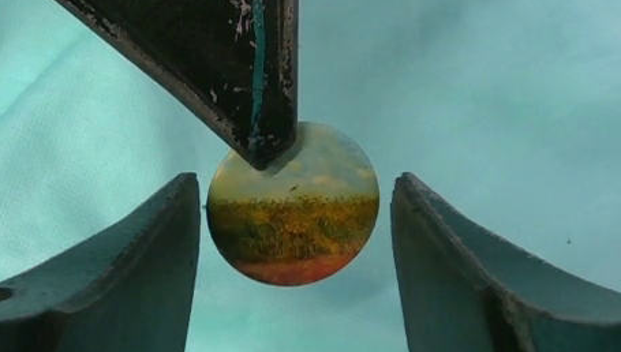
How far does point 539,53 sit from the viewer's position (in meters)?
0.222

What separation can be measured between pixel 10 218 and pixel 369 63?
140 millimetres

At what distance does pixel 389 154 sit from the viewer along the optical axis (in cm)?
22.0

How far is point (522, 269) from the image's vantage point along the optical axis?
0.290 feet

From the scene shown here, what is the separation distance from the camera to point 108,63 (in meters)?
0.211

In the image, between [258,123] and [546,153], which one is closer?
[258,123]

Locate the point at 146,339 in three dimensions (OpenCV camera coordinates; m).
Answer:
(-0.027, 0.027, 0.099)

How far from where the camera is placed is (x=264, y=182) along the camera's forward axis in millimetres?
141

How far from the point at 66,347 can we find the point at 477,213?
0.175 metres

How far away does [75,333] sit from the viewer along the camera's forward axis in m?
0.069

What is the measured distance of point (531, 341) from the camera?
0.062 metres

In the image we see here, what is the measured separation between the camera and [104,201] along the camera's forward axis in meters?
0.207

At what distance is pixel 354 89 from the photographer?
0.222m

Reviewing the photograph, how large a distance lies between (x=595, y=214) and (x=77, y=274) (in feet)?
0.624

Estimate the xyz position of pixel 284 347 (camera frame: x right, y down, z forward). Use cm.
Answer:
(-0.9, 5.9, 21.1)

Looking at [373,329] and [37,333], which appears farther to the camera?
[373,329]

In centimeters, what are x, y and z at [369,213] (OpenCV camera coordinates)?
(1.5, 0.9, 14.9)

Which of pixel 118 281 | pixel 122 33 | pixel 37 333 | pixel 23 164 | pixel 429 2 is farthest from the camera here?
pixel 429 2

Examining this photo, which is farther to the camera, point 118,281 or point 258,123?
point 258,123

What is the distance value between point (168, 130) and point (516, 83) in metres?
0.131

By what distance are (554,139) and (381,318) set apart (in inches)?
3.60

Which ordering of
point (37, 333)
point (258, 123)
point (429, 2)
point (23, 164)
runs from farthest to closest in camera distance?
point (429, 2) > point (23, 164) > point (258, 123) > point (37, 333)

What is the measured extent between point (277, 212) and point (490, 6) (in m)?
0.135
